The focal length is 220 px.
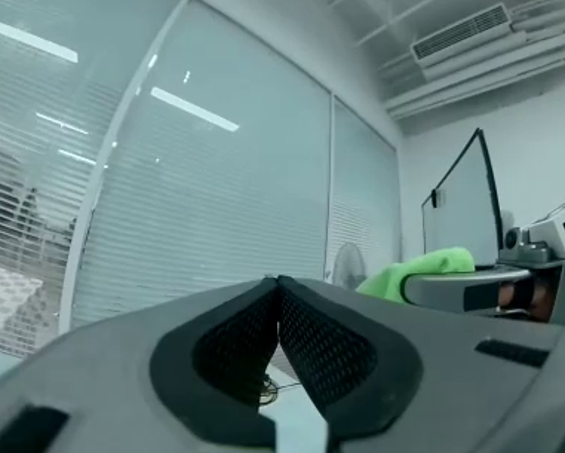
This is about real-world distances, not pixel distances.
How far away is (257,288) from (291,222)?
0.959 metres

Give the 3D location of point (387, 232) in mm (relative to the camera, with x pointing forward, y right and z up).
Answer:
(1747, 838, -71)

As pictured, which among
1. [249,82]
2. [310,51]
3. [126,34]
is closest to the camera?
[126,34]

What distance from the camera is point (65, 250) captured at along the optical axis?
0.500m

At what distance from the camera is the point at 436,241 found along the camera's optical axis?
4.400ft

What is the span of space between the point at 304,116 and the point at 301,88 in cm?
18.4

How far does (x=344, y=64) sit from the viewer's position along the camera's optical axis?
1435mm

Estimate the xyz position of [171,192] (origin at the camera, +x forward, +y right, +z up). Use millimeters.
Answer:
(708, -379, 104)

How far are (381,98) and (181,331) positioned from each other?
2.393 m

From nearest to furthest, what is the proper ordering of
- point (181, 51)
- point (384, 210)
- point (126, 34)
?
1. point (126, 34)
2. point (181, 51)
3. point (384, 210)

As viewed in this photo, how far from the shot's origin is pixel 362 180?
4.948ft

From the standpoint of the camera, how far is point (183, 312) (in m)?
0.083

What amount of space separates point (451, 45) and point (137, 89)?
208.4cm

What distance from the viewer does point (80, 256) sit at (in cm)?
52.7

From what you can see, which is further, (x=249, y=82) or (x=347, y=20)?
(x=347, y=20)

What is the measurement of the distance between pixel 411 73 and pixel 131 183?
8.302 feet

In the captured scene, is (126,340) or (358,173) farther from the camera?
(358,173)

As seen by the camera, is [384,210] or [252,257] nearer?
[252,257]

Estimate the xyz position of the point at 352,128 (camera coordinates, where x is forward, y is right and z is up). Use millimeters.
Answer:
(1461, 512, 680)

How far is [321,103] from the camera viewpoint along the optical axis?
1.230m

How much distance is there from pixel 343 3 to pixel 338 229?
76.81 inches

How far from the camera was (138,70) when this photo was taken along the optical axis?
22.56 inches

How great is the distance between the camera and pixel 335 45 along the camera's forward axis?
4.498 ft
